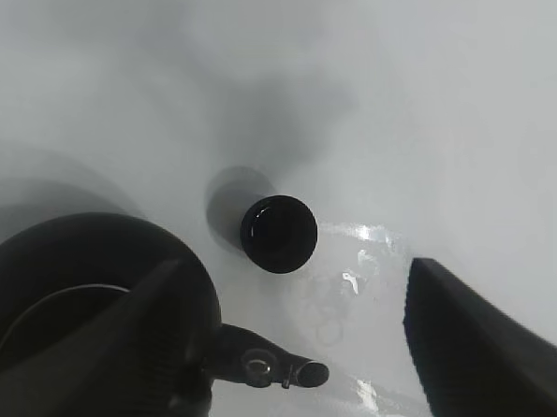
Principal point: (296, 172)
how far away is the kettle from the gripper's fingertips in x, y and z? use centimetres and camera axes x right, y down, z forward, measuring from the fingertips. [-3.3, -0.4, -3.8]
Compute the position of the spout relative to the camera in centimetres. Axis convention: x right, y down, z forward. [-2.7, 9.4, 23.8]
